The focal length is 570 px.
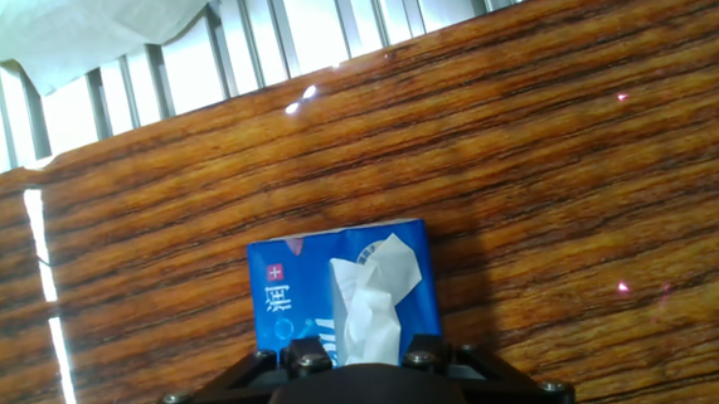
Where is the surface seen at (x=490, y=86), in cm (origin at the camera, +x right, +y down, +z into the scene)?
(7.8, -6.9, 33.3)

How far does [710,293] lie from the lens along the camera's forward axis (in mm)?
317

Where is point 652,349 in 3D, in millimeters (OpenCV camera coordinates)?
(164, 82, 317)

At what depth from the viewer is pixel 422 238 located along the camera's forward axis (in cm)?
28.9

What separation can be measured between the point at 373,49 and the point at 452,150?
78 millimetres

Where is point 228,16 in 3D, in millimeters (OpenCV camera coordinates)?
(-80, -114, 350)

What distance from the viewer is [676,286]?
1.044 ft

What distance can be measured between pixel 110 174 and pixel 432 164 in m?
0.193

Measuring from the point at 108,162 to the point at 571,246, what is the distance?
10.92 inches

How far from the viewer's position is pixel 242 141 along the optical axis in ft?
1.124

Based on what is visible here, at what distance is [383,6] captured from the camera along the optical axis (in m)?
0.343

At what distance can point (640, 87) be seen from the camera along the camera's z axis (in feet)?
1.070

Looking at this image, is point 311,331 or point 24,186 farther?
point 24,186

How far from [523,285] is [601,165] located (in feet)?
0.271

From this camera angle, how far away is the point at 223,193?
342mm

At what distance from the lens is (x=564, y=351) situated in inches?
12.63

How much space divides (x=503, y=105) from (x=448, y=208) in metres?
0.069

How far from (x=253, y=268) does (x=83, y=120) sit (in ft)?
0.506

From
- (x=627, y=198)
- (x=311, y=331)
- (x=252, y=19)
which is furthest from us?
(x=252, y=19)

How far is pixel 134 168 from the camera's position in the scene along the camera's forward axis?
347 millimetres

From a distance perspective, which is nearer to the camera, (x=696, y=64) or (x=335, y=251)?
(x=335, y=251)

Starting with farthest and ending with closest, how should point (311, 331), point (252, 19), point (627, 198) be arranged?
1. point (252, 19)
2. point (627, 198)
3. point (311, 331)

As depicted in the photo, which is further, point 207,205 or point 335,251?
point 207,205
